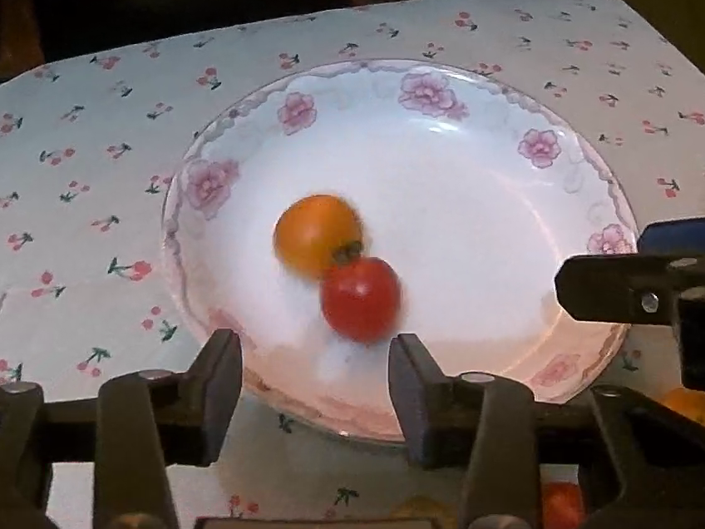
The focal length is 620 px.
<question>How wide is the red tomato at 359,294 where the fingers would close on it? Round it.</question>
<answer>Best guess: 3 centimeters.</answer>
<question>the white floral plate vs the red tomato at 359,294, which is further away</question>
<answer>The white floral plate, it's more distant.</answer>
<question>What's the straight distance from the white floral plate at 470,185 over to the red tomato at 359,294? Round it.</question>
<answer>It comes to 9 centimeters.</answer>
